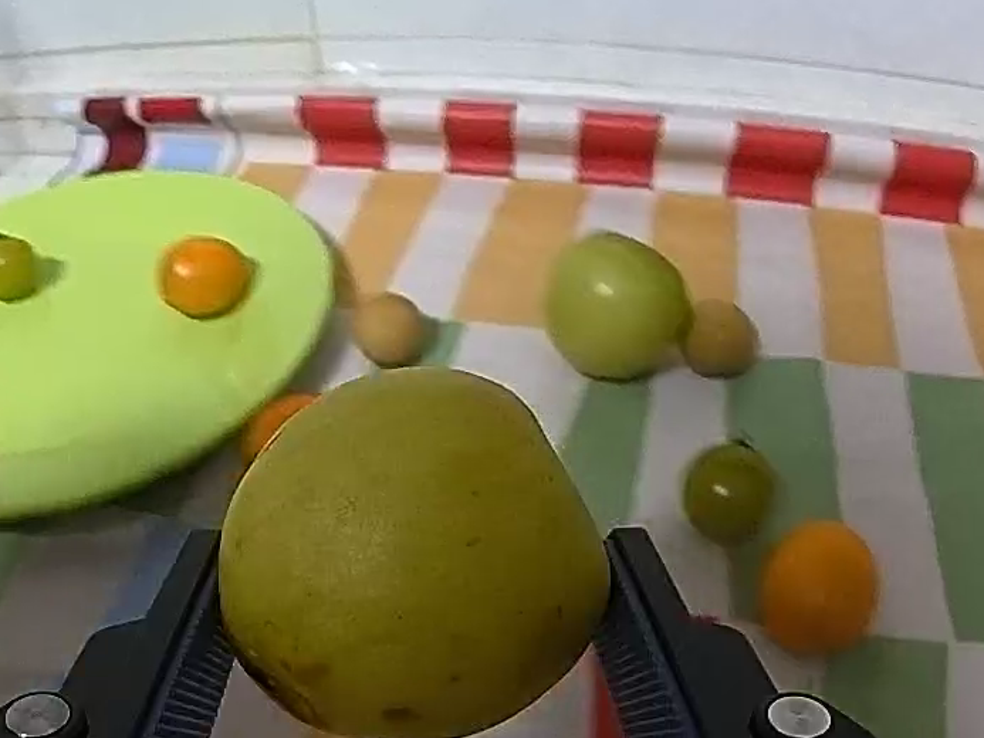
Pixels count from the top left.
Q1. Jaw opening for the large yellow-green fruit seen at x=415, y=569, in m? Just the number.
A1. 0.046

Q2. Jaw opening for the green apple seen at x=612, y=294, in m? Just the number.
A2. 0.048

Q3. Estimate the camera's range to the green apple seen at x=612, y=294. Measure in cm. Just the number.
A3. 27.8

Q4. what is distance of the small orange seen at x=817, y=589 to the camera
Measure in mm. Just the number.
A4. 196

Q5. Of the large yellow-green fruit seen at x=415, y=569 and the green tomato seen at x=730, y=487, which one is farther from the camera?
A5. green tomato

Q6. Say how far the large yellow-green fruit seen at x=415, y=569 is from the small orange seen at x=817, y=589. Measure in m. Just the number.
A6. 0.150

